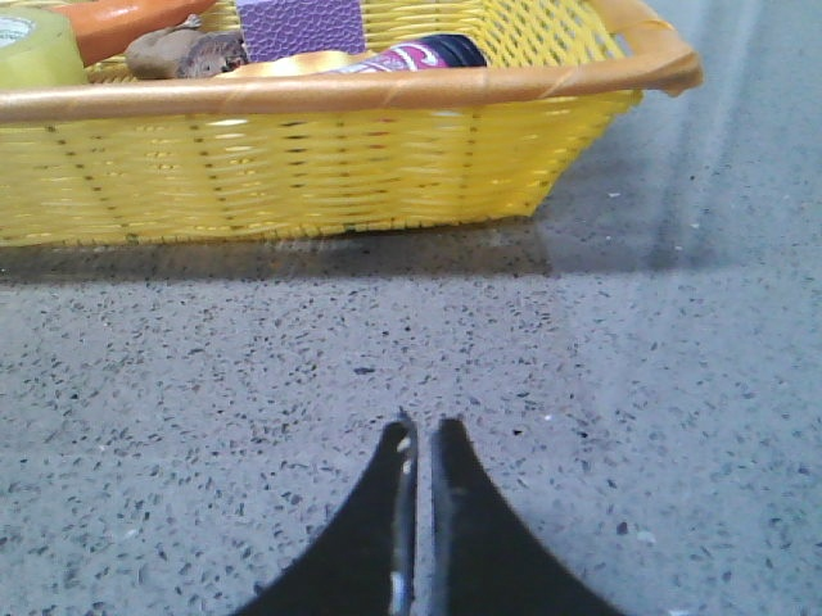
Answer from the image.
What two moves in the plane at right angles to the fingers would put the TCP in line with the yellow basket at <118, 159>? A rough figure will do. 91 mm to the left; 41 mm up
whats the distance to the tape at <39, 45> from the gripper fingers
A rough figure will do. about 277 mm
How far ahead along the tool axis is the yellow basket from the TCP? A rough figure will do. about 100 mm
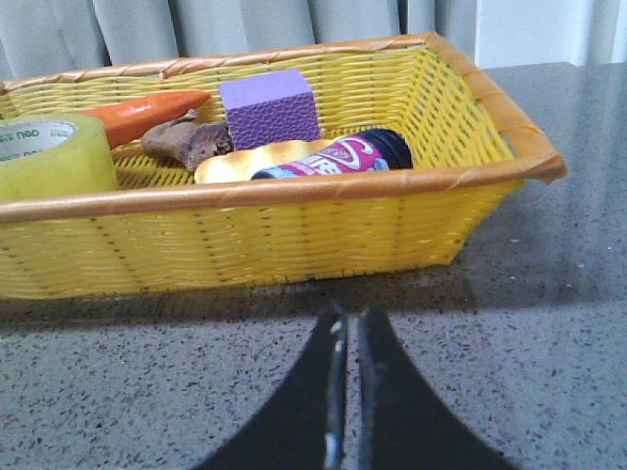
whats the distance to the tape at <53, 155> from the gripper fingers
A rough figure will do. about 263 mm
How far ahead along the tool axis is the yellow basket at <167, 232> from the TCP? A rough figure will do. about 101 mm
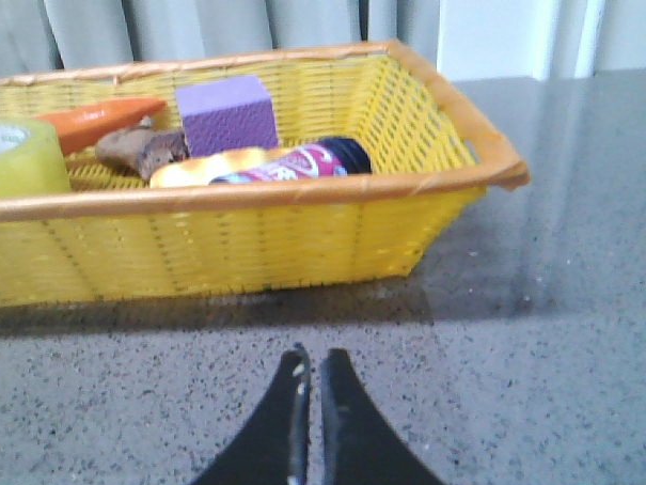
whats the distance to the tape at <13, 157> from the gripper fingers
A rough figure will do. about 263 mm
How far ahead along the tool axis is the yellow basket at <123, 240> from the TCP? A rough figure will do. about 104 mm
